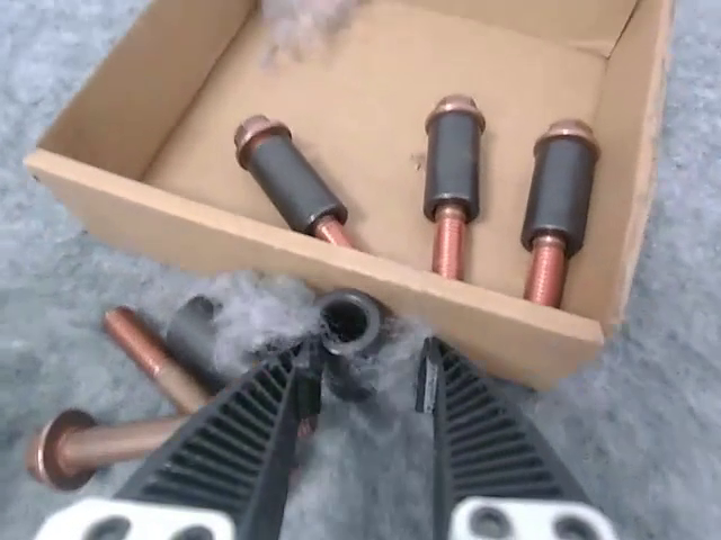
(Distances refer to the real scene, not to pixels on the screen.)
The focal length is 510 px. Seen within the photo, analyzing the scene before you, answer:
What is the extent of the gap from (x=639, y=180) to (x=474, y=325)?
0.057 m

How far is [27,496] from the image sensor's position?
0.136m

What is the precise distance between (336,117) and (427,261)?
0.242 ft

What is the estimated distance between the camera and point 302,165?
0.168m

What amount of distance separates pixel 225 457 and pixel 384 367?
0.050m

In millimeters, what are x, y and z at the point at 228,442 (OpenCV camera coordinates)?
(-26, 31, 92)

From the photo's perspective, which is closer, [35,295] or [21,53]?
[35,295]

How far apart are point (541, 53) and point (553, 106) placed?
0.096 feet

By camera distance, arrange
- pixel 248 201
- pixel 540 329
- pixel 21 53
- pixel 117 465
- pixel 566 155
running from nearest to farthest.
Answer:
pixel 540 329, pixel 117 465, pixel 566 155, pixel 248 201, pixel 21 53

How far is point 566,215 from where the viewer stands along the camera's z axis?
0.152 m

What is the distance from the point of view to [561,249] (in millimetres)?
153

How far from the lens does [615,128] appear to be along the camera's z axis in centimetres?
16.5

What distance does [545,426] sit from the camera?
14.2 centimetres

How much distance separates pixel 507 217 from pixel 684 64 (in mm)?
114

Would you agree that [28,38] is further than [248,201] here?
Yes

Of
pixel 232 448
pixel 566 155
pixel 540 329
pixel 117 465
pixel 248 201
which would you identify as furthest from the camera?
pixel 248 201

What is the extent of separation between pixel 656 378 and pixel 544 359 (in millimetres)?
46

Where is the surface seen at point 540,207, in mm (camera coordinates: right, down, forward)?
(52, -19, 155)

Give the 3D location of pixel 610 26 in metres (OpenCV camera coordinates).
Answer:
(0.092, -0.095, 0.197)

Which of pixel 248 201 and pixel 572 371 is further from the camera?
pixel 248 201

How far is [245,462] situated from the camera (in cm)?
8.9

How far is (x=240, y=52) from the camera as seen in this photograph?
0.220 metres

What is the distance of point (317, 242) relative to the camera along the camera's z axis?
12.7cm
